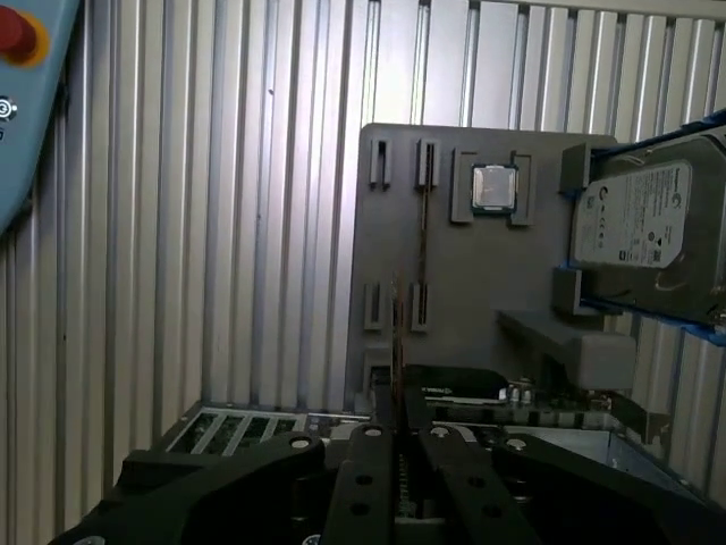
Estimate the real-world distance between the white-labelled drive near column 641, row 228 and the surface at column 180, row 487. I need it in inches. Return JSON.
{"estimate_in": 11.1}
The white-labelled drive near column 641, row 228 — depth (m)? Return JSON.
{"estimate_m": 0.268}
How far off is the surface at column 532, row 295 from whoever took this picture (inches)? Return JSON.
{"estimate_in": 14.0}
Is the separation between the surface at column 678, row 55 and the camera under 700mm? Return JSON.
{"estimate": true}
